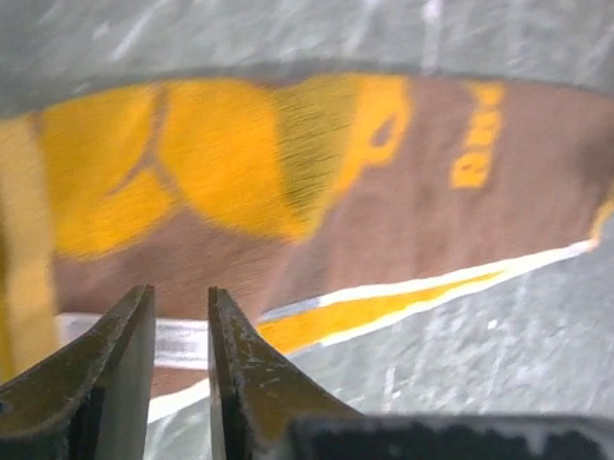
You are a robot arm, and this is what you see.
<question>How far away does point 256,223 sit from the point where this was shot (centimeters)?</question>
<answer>About 24.0 cm.</answer>
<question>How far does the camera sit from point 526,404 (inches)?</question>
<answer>Approximately 20.3 in.</answer>
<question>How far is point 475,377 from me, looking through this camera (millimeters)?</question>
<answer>About 445 mm from the camera.</answer>
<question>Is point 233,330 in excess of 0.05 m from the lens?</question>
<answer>Yep</answer>
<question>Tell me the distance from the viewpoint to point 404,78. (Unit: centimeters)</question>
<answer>Depth: 29.9 cm.</answer>
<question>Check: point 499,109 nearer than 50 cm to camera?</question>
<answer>Yep</answer>
